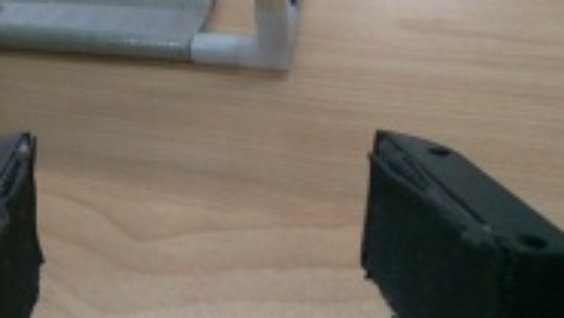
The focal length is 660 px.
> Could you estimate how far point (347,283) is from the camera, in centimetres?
19.1 centimetres
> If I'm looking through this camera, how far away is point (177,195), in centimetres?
20.9 centimetres
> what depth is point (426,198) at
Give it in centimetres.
8.8 centimetres
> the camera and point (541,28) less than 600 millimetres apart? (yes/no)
yes
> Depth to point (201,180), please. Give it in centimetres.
21.3 centimetres
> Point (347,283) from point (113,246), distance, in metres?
0.069 metres
